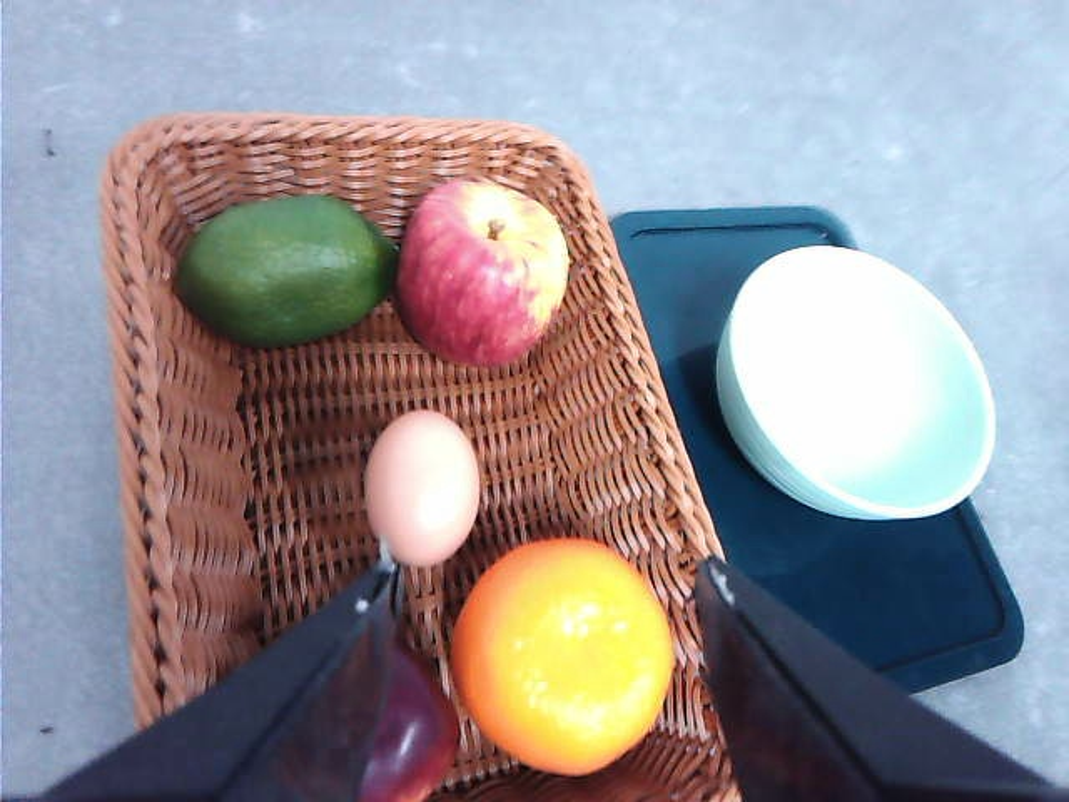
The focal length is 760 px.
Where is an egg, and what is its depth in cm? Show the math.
Position in the image: (421, 477)
Endpoints: (422, 411), (422, 565)
Apparent size = 565 − 411 = 154 px
Physical size ≈ 5.9 cm
Depth = focal length × physical size ÷ apparent size = 760 × 5.9 ÷ 154 = 29.1 cm
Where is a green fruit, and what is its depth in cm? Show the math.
Position in the image: (279, 271)
Endpoints: (286, 197), (286, 345)
Apparent size = 345 − 197 = 148 px
Physical size ≈ 5.7 cm
Depth = focal length × physical size ÷ apparent size = 760 × 5.7 ÷ 148 = 29.3 cm
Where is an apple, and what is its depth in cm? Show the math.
Position in the image: (485, 251)
Endpoints: (460, 362), (503, 188)
Apparent size = √((503 − 460)² + (362 − 188)²) = 179 px
Physical size ≈ 7.5 cm
Depth = focal length × physical size ÷ apparent size = 760 × 7.5 ÷ 179 = 31.8 cm
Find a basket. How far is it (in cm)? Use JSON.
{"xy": [243, 441], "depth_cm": 30.6}
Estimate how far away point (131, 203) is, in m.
0.278
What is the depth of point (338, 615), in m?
0.105
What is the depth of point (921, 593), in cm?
38.2
